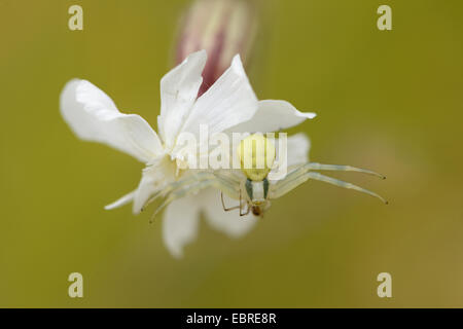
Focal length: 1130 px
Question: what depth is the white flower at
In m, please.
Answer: Approximately 0.119 meters

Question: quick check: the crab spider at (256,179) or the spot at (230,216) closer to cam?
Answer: The crab spider at (256,179)

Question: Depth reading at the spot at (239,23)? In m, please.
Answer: Approximately 0.134 meters

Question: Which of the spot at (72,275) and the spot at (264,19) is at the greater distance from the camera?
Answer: The spot at (72,275)

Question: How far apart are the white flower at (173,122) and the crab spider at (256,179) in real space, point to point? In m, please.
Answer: Approximately 0.011 meters

